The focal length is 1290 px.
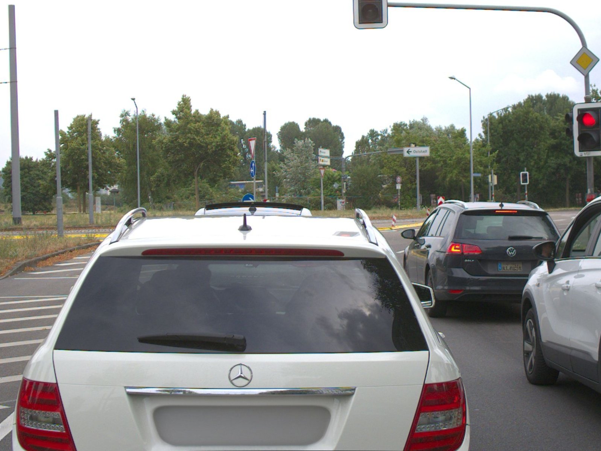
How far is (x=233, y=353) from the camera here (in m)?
4.35

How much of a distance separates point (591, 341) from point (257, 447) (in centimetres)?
495

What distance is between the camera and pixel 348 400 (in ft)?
14.1

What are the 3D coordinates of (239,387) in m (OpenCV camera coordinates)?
(-0.20, 0.53, 4.27)

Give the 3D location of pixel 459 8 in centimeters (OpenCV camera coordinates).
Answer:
(299, -405, 2423)

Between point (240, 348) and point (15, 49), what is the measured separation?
47.8 metres

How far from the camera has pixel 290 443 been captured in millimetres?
4390

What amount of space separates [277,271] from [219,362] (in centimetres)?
43

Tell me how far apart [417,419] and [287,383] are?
471 mm

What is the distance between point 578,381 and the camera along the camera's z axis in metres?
9.04

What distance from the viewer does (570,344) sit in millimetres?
9299

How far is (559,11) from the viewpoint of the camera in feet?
78.9

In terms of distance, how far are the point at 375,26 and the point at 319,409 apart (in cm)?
2035

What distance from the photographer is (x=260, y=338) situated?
4344 millimetres

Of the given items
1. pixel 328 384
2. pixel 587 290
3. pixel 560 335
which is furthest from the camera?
pixel 560 335

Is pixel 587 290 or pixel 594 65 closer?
pixel 587 290

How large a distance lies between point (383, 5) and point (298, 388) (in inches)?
802

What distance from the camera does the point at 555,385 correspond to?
10.3 metres

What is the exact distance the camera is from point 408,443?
14.3 feet

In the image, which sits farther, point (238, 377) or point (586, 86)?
point (586, 86)

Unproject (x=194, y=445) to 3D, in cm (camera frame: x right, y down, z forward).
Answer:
(-34, 70, 413)

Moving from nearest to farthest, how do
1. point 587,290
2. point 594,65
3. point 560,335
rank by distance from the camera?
1. point 587,290
2. point 560,335
3. point 594,65

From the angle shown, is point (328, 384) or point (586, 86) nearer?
point (328, 384)
